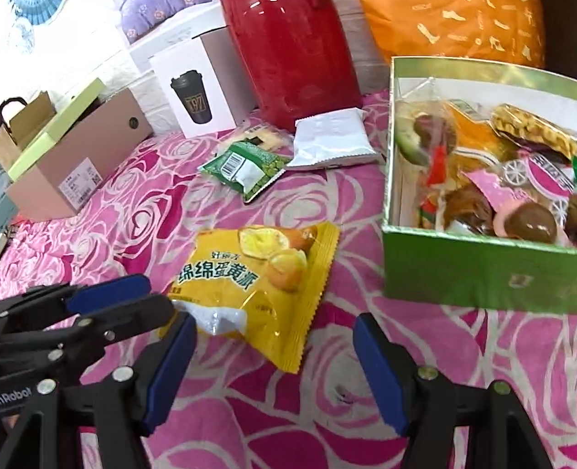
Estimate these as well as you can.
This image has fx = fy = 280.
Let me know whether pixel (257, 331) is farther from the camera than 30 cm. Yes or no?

no

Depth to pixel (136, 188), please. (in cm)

34.0

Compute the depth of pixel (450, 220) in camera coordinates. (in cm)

12.4

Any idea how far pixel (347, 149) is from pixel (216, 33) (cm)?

26.7

